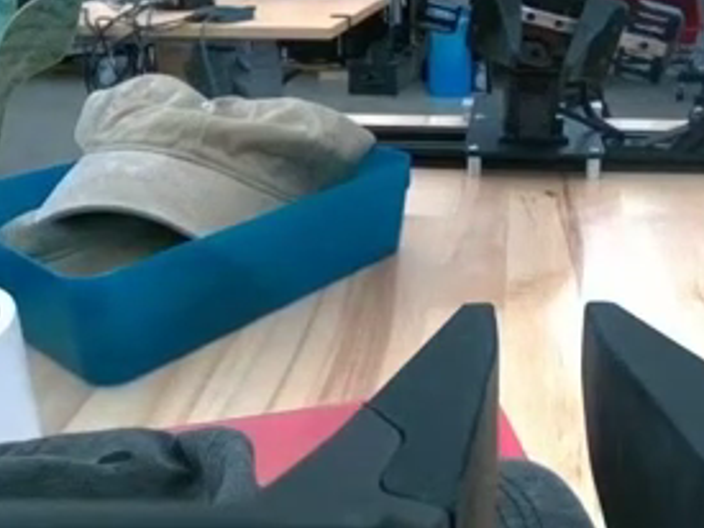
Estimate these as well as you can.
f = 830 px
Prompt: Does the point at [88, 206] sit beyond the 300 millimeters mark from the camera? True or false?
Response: true

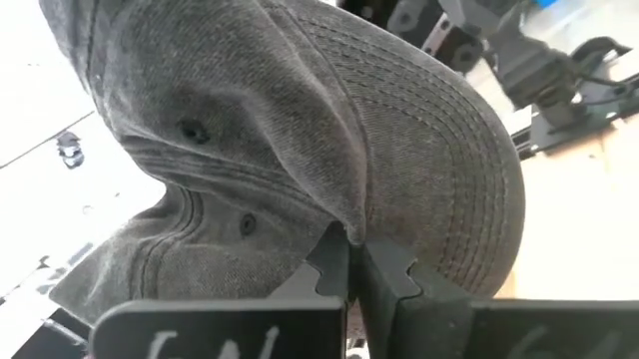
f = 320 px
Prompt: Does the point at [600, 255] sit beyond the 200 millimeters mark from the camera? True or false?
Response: true

